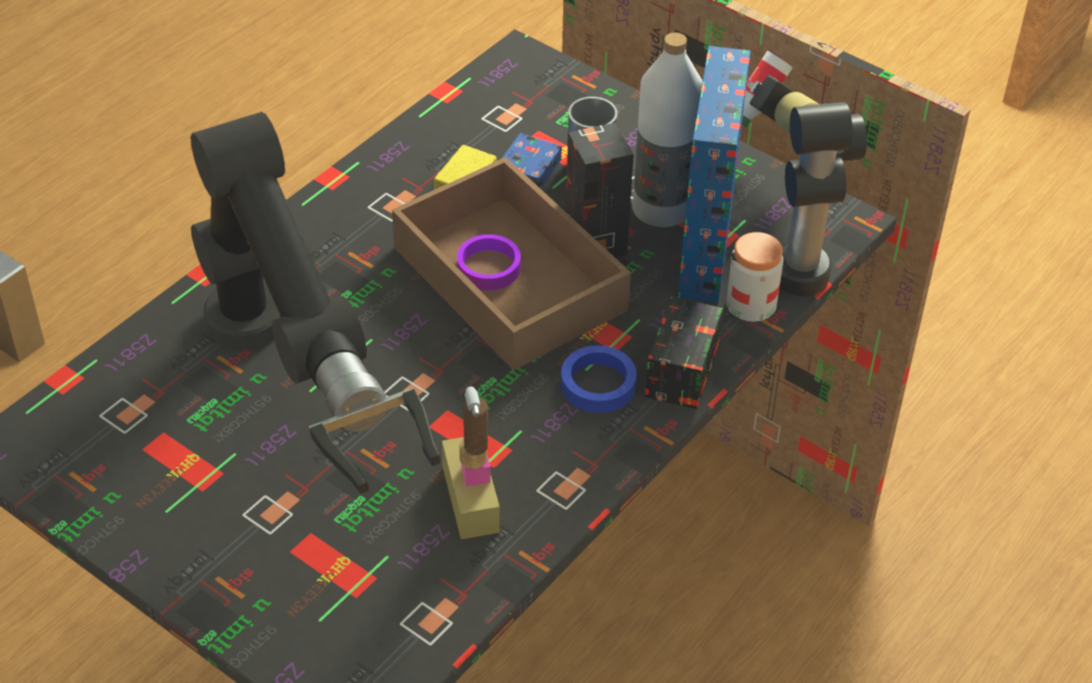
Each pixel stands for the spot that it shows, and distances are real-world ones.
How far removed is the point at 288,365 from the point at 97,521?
327mm

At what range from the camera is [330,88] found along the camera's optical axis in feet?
14.274

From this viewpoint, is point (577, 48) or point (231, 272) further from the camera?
point (577, 48)

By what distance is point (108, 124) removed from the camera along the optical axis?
13.936ft

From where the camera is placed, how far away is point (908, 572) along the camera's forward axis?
340.1cm

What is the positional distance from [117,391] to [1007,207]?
2.300 metres

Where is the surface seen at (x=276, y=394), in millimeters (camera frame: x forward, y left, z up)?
(2494, 364, -71)

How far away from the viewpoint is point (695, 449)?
3598 millimetres

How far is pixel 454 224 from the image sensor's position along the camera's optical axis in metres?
2.728

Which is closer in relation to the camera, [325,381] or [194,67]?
[325,381]

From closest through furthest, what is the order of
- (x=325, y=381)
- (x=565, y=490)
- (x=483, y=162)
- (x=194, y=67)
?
(x=325, y=381)
(x=565, y=490)
(x=483, y=162)
(x=194, y=67)

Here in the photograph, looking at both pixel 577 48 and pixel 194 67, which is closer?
pixel 577 48

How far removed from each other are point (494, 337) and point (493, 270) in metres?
0.159

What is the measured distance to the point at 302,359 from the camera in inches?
87.91

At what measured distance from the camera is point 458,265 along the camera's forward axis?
2639 mm

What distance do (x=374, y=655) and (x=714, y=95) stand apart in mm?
874

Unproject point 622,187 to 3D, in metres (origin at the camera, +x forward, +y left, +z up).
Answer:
(2.591, -0.107, 0.216)

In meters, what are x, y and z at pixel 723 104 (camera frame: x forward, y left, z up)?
(2.471, -0.237, 0.317)

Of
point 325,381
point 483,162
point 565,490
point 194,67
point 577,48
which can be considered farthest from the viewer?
point 194,67

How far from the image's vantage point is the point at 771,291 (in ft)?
8.404

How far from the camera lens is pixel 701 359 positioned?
8.015ft

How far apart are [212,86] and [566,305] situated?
2.082 metres

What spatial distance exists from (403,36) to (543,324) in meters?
2.140
